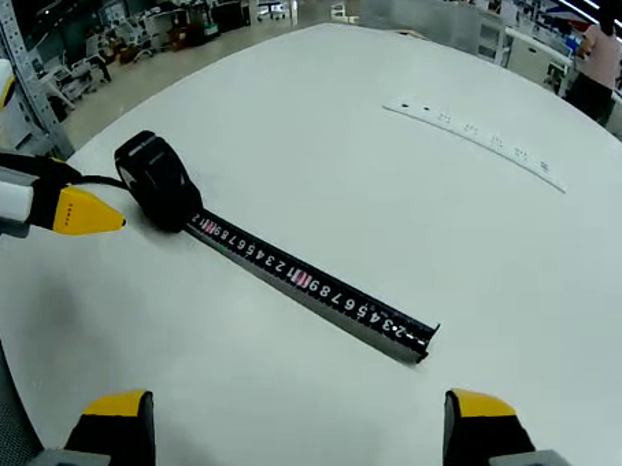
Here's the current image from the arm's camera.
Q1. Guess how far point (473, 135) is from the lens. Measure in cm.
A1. 35.6

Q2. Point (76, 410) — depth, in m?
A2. 0.146

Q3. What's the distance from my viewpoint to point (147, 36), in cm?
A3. 350.8

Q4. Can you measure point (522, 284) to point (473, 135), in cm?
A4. 24.1

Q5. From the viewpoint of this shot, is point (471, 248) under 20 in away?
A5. yes

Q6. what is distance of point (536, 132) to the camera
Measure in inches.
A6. 15.3

